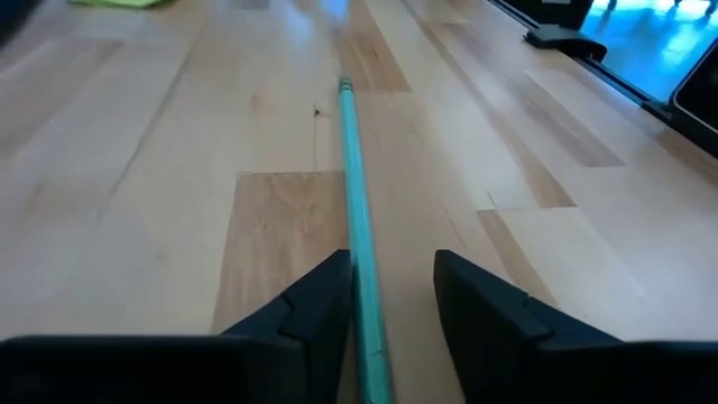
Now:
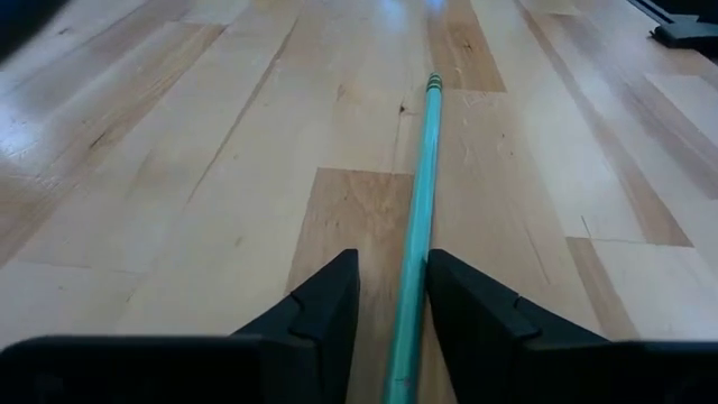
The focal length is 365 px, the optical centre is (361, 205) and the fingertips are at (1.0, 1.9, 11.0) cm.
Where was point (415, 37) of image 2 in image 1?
[322, 46]
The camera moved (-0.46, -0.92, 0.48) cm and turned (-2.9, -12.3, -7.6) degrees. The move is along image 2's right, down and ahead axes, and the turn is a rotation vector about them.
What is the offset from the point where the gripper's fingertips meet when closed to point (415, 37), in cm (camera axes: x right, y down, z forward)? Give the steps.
Match in image 1: (322, 46)
Lens distortion: small
With the camera's turn undone = (322, 46) rotated by (2.9, 12.3, 7.6) degrees = (424, 24)
Disparity in y = 24 - 37 = -13 px
Pixels from centre = 24 - 205 = -181 px
Depth = (focal length × move down - pixels from centre × move ahead) / disparity = (365 × (-0.92) - (-181) × 0.48) / (-13) = (-335.8 - (-86.88)) / (-13) = -248.92 / (-13) = 19.1 cm
Right of the camera = (x - centre x) × depth / focal length = (415 - 361) × 19.1 / 365 = 2.8 cm
Down from the camera = (y - centre y) × depth / focal length = (37 - 205) × 19.1 / 365 = -8.8 cm
From the fingertips = (right, down, depth) - fingertips = (2.8, -8.8, 19.1) - (1.0, 1.9, 11.0) = (1.8, -10.7, 8.1) cm
Between the fingers? no
